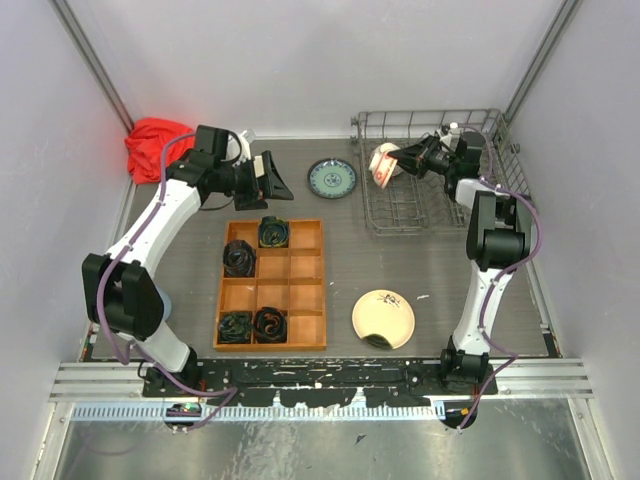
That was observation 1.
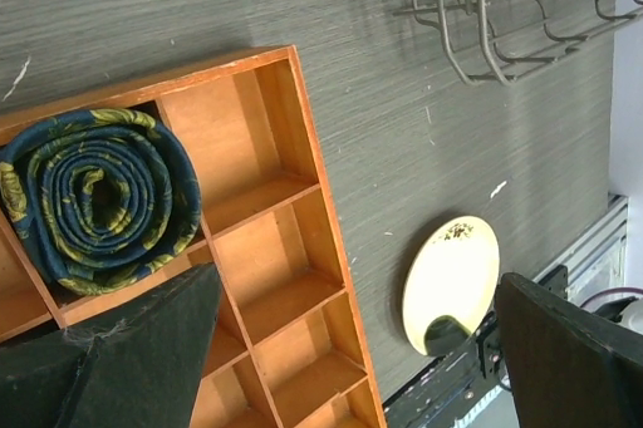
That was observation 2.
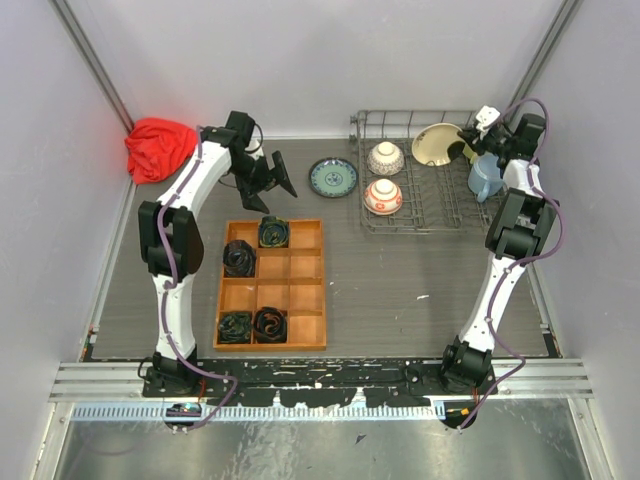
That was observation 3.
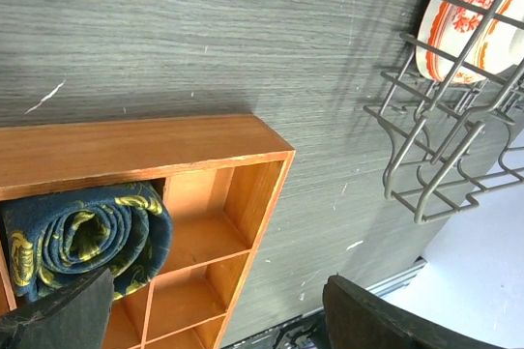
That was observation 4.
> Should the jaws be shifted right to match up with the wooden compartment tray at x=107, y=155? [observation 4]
no
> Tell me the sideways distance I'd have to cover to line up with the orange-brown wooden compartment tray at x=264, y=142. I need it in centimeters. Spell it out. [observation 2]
left: seven centimetres
